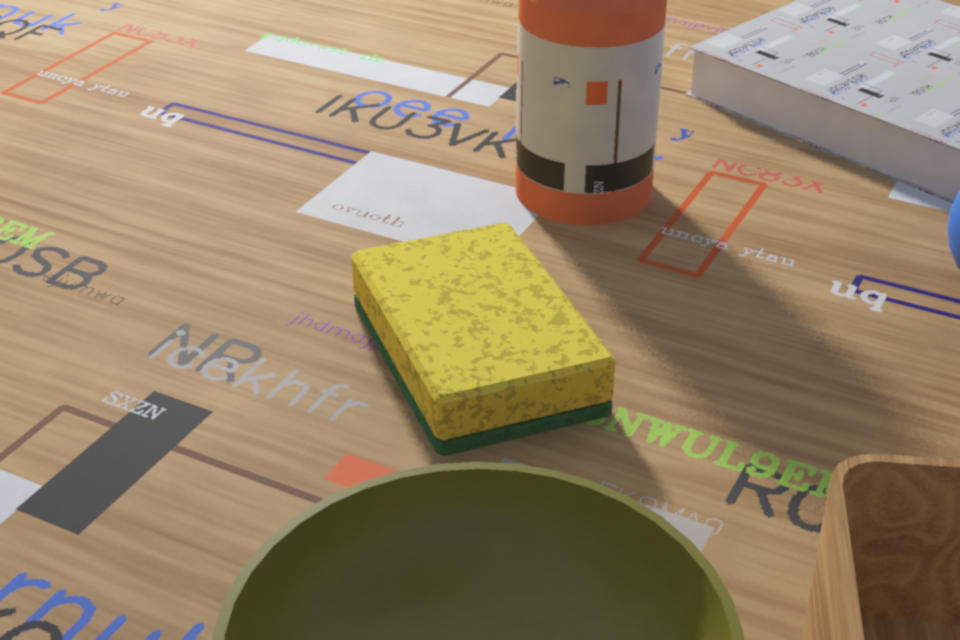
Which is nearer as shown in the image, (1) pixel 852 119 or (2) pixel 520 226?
(2) pixel 520 226

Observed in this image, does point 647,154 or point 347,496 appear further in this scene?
point 647,154

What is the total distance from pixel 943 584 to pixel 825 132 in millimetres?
298

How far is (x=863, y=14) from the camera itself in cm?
71.9

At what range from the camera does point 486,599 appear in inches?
16.02

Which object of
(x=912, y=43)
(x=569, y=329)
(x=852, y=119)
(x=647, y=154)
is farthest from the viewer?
(x=912, y=43)

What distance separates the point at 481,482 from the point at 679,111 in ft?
1.07

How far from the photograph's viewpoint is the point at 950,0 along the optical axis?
80.2 centimetres

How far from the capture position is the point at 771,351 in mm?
521

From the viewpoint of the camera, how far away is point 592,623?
39.7 centimetres

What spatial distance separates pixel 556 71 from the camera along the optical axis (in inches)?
22.09

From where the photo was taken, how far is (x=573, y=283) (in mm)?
559

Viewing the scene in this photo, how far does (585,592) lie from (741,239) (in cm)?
22.9

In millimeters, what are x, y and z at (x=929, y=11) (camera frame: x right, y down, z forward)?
(228, -156, 722)

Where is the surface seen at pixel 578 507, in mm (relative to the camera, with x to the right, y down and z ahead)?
(28, 53, 404)

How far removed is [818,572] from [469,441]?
0.13 metres

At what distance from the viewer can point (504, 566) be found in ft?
1.34

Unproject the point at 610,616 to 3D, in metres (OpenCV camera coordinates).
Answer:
(0.036, 0.082, 0.395)

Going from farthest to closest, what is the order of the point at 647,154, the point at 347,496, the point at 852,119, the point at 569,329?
1. the point at 852,119
2. the point at 647,154
3. the point at 569,329
4. the point at 347,496

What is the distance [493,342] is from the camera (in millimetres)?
483

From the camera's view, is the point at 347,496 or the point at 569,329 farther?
the point at 569,329

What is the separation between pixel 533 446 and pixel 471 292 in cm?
6.5
